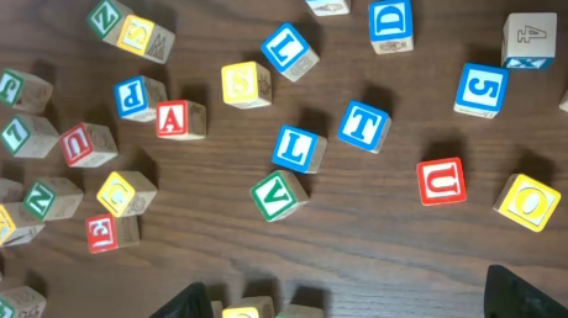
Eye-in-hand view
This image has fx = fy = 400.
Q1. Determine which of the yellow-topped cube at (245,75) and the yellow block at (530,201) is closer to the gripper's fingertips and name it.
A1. the yellow block

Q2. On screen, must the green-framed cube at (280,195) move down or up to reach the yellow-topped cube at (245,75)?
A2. up

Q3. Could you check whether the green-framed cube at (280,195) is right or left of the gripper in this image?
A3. left

